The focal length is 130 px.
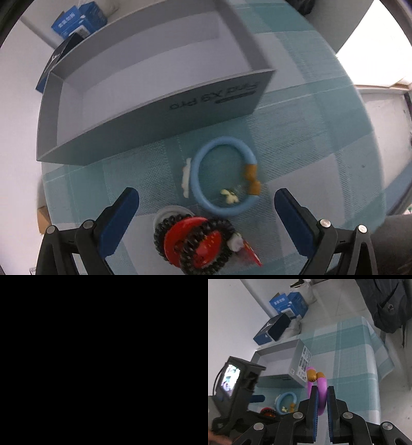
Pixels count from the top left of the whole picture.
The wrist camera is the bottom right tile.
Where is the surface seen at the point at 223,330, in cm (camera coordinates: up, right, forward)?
(26.9, -79.1, 93.4)

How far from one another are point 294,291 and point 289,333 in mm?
663

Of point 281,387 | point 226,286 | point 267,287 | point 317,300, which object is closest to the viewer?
point 281,387

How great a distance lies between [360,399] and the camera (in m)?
0.20

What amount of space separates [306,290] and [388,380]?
1416mm

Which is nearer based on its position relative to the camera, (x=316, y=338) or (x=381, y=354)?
(x=316, y=338)

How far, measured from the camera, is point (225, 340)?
96.0 centimetres

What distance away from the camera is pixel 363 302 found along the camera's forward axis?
42.78 inches

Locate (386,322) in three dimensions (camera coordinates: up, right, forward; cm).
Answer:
(13.9, 26.4, 37.7)

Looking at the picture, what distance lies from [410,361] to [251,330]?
4.365ft

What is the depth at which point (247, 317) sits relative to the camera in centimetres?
115.1

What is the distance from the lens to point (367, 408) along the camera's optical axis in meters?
0.19

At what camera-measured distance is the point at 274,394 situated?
1.072 ft

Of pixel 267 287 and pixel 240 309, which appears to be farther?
pixel 267 287

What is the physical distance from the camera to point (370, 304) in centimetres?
38.2

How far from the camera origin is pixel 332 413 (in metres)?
0.08

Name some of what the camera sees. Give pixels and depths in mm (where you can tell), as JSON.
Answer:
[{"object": "purple ring bracelet", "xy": [322, 385]}, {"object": "blue bracelet", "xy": [286, 399]}, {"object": "dark shoebox", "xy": [271, 328], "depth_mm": 1091}, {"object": "grey box", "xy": [279, 362], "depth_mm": 387}]

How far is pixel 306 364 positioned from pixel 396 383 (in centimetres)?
49.7
